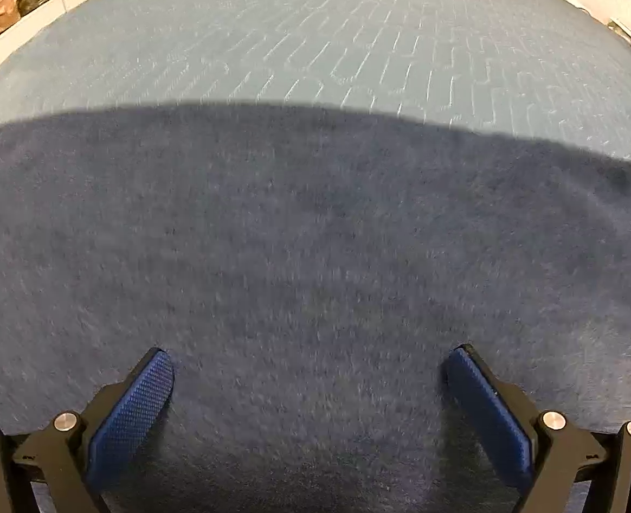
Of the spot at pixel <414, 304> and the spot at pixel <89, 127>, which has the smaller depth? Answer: The spot at pixel <414, 304>.
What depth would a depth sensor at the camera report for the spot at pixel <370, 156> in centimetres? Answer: 18.1 centimeters.
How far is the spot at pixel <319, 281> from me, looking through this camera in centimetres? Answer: 14.2 centimeters.
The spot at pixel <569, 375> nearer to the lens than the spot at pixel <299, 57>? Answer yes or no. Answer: Yes.
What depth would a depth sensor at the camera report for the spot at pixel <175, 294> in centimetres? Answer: 13.5 centimeters.
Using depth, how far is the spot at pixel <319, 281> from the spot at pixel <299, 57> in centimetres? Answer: 20.2 centimeters.
